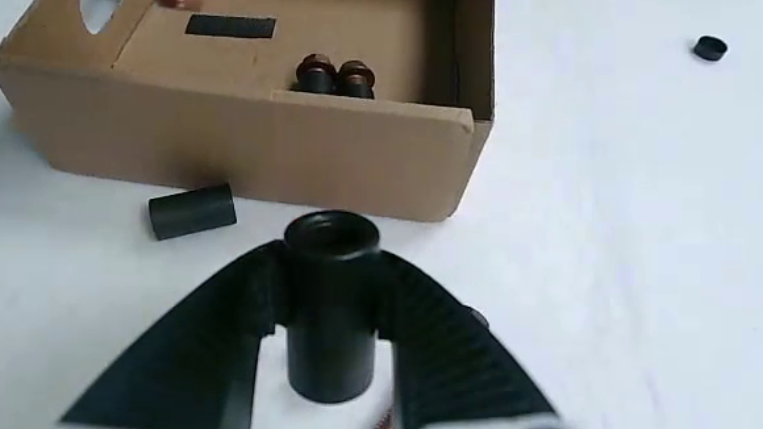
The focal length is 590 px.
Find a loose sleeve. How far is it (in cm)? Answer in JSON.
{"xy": [191, 212], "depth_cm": 24.3}
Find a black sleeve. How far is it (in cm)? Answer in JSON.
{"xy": [332, 313], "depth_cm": 12.3}
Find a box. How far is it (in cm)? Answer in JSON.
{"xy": [251, 146], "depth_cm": 23.6}
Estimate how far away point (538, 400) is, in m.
0.088
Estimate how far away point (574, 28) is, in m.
0.354
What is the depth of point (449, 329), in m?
0.108
